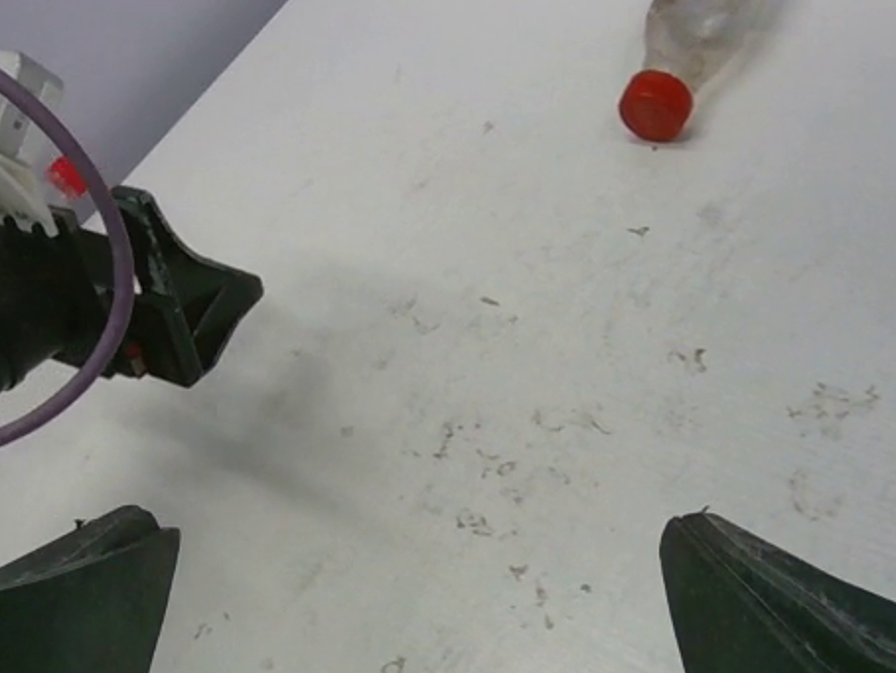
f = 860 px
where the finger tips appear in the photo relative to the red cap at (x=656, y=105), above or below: below
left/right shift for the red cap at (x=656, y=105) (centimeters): 13.2 to the right
